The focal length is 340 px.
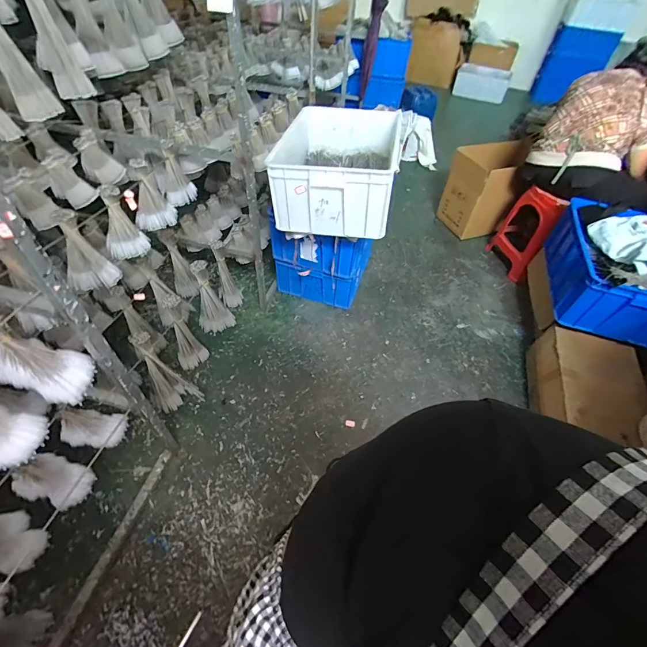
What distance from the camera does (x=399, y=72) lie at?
7.320 feet

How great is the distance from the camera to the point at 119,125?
129.6 centimetres

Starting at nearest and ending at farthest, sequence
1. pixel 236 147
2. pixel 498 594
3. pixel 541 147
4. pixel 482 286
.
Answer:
pixel 498 594 < pixel 236 147 < pixel 541 147 < pixel 482 286

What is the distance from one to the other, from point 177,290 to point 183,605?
115.9 centimetres

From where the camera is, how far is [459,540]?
16.0 centimetres

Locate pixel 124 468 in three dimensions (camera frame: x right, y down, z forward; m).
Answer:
(-0.679, 0.493, 1.159)

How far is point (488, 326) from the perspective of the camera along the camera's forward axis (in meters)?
1.666

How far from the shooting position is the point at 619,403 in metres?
1.116

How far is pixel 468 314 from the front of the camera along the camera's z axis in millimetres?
1732

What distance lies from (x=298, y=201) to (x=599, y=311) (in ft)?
3.650

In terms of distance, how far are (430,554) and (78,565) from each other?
125.7 cm

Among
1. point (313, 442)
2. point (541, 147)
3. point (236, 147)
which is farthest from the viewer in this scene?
point (541, 147)

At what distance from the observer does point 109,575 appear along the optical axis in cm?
95.3

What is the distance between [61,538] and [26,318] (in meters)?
0.695

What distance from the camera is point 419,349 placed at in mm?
1554

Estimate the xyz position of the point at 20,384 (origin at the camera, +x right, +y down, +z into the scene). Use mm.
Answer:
(-650, 130, 729)

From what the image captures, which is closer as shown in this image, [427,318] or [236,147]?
[236,147]

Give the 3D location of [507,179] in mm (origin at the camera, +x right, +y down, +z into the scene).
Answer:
(920, -721, 1701)

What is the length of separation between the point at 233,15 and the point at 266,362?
1115 mm

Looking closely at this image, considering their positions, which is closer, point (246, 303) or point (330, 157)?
point (330, 157)

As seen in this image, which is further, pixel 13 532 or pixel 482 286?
pixel 482 286

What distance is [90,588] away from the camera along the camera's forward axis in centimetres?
92.1

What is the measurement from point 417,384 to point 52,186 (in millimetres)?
1474
